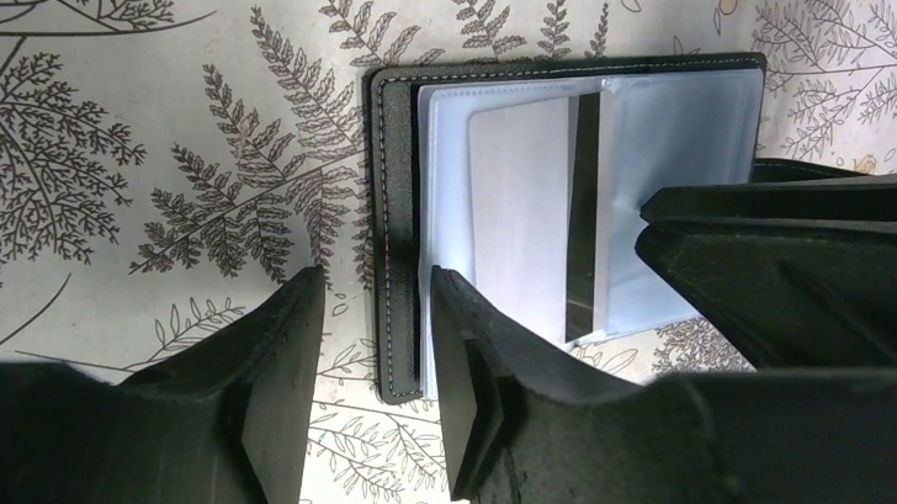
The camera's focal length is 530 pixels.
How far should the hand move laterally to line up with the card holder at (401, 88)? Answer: Estimate: 0.6cm right.
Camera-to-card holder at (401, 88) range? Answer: Approximately 14.5cm.
